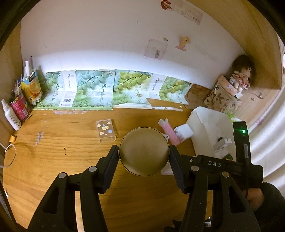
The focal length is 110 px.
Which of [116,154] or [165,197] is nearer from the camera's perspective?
[116,154]

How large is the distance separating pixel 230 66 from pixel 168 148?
637mm

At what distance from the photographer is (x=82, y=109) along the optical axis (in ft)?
1.110

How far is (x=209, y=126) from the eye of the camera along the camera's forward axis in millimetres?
465

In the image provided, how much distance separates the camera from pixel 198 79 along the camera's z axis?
465 millimetres

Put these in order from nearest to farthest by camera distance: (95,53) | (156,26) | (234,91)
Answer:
(156,26), (95,53), (234,91)

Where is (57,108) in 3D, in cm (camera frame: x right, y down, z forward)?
(-31.0, -3.9, 30.6)

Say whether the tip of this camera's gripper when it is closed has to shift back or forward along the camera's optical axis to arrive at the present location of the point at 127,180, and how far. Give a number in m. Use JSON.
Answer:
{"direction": "forward", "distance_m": 0.112}

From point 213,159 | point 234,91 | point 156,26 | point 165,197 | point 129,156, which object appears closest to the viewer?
point 129,156

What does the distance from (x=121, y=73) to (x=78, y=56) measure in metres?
0.177

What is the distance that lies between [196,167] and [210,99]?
23.80 inches

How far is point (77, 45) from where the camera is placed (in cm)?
24.9

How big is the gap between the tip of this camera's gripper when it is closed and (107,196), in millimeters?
182

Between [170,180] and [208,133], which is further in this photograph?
[208,133]

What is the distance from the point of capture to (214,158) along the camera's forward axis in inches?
5.06

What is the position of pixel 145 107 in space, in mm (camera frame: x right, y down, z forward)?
(10, -47, 423)

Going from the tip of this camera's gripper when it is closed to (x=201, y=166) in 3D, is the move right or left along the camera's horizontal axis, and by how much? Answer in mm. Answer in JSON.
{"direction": "right", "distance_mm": 87}

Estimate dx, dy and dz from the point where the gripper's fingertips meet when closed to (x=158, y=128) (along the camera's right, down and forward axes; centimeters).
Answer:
(5.5, -0.5, 24.6)

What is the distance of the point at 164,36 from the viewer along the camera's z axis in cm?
29.0

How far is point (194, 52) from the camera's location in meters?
0.347

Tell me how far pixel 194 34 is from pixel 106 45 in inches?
12.70

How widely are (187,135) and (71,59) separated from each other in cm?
48.7

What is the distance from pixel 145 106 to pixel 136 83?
4.07 inches

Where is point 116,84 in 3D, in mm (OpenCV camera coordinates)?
(-108, -140, 419)

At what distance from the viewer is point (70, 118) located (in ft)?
0.993

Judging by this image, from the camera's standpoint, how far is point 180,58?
1.204 feet

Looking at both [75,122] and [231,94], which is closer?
[75,122]
